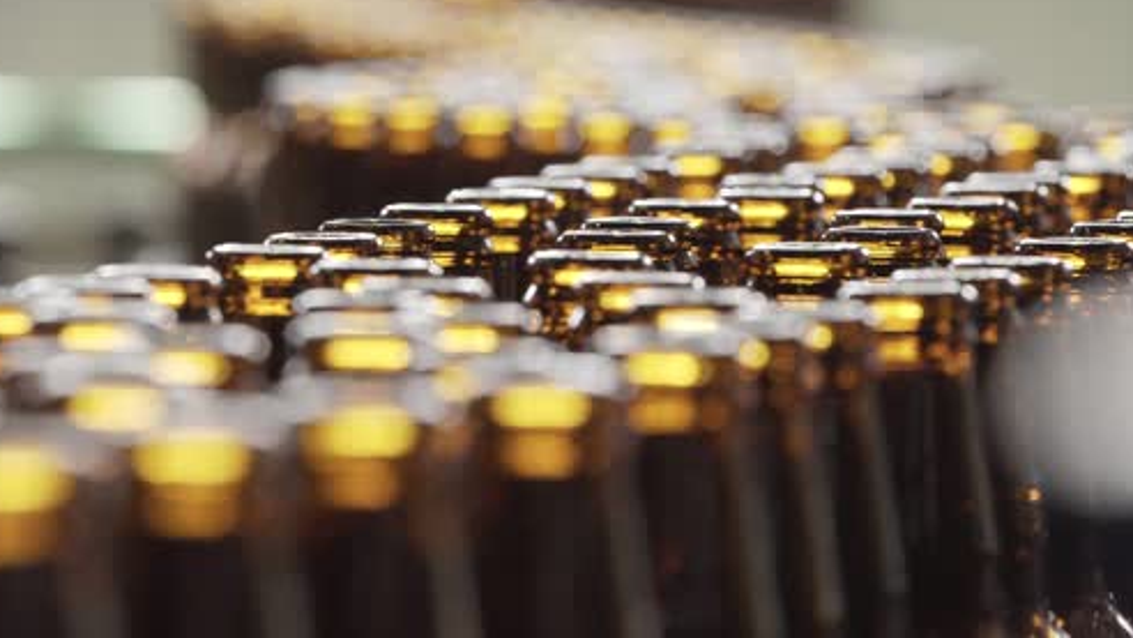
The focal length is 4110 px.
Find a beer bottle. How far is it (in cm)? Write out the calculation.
Pixel: (362, 344)
Edge pixels: (286, 339), (434, 346)
Size in pixels = √((434 - 286)² + (346 - 339)²) = 148 px
Physical size ≈ 2.7 cm
Depth = focal length × physical size / size in pixels = 4110 × 2.7 / 148 = 75.0 cm
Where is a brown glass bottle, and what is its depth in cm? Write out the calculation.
Pixel: (692, 307)
Edge pixels: (629, 312), (765, 302)
Size in pixels = √((765 - 629)² + (312 - 302)²) = 136 px
Physical size ≈ 2.7 cm
Depth = focal length × physical size / size in pixels = 4110 × 2.7 / 136 = 81.6 cm
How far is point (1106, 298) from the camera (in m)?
0.952
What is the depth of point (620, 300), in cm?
84.1
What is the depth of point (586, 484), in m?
0.718
